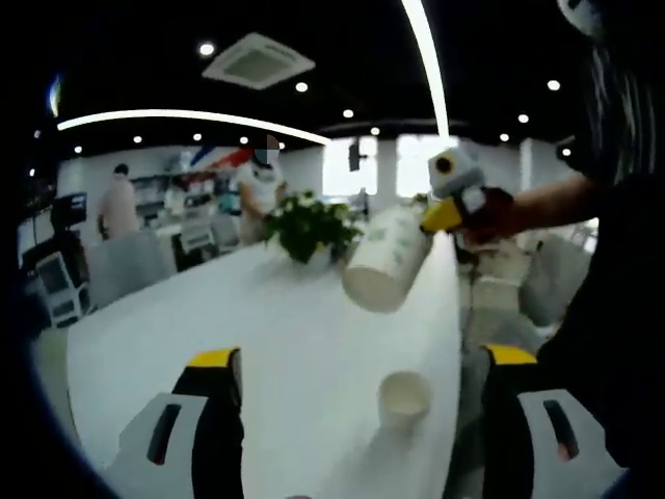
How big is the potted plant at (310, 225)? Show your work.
Real size ≈ 34.9 cm
Edge pixels: (279, 202), (344, 251)
Size in pixels = √((344 − 279)² + (251 − 202)²) = 81 px
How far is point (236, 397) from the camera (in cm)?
7.2
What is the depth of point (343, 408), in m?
0.31
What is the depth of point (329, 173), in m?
5.85
